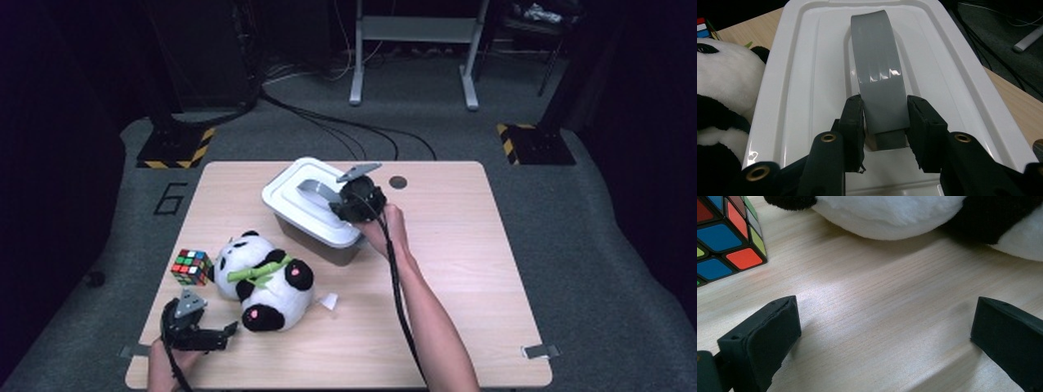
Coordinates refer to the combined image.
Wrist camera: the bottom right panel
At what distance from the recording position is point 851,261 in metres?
0.120

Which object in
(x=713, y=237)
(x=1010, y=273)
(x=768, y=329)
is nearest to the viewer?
(x=768, y=329)

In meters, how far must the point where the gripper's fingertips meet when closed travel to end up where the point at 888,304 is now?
0.006

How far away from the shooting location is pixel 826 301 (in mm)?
107

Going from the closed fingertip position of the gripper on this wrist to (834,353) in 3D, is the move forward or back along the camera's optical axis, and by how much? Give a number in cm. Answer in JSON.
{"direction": "back", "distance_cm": 1.8}

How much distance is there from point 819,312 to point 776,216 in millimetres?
90

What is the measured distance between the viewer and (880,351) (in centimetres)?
9.5

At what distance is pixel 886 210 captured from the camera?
7.2 cm

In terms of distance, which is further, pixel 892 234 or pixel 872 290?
pixel 872 290

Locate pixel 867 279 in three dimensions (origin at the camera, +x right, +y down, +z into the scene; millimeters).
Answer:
(-1, -9, 114)

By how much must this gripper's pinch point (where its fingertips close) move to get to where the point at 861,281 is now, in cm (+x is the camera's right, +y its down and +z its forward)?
(-1.6, -1.4, 0.1)

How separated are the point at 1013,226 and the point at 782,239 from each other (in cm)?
13.6

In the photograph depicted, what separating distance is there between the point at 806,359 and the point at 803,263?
0.203 feet

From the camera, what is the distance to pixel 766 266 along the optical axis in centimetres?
11.7

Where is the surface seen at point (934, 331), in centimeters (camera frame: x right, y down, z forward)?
(3.7, 2.1, 10.0)

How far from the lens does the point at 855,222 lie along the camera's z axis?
0.086m

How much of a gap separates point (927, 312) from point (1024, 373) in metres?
0.050

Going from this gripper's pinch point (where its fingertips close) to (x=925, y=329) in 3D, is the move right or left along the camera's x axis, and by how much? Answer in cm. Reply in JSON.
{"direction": "right", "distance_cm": 2.1}

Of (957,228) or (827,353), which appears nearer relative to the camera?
(827,353)

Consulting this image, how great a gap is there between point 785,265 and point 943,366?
0.113 meters

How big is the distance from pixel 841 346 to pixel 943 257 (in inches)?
3.51

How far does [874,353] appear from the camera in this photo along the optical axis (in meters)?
0.094

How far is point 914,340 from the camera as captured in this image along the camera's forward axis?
3.84 inches

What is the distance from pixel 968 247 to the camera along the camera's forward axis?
0.412 feet

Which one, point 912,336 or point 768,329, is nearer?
point 768,329

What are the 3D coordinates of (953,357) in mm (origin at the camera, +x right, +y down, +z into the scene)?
(45, 34, 94)

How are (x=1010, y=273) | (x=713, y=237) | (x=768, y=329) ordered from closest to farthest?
(x=768, y=329), (x=713, y=237), (x=1010, y=273)
